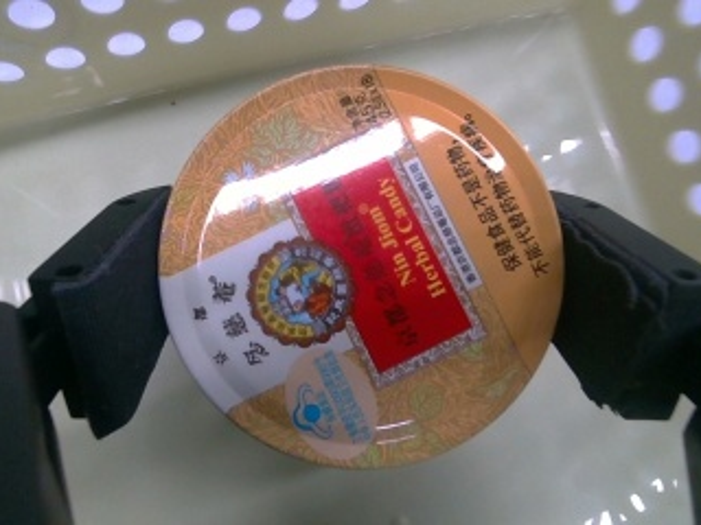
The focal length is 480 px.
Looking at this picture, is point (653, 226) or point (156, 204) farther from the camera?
point (653, 226)

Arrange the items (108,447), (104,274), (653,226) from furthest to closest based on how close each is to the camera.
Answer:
(653,226)
(108,447)
(104,274)

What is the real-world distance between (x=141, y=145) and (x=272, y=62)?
0.147ft

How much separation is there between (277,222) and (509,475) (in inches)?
3.97

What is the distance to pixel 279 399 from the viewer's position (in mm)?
79

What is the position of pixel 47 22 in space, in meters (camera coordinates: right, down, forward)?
(-0.068, -0.054, 0.102)

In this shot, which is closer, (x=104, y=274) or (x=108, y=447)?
(x=104, y=274)

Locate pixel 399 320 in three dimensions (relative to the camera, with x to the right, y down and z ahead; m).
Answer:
(0.008, 0.010, 0.083)

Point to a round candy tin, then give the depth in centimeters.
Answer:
(353, 263), 8.2 centimeters

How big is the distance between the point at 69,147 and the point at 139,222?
6.9cm

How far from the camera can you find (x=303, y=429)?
0.080 metres

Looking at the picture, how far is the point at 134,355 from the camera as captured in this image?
79mm

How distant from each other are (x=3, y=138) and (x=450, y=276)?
0.126 metres

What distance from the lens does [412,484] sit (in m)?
0.129

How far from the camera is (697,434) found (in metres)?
0.070

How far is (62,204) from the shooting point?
0.127 metres

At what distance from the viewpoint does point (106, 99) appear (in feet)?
0.418

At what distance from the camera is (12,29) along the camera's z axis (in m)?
0.100
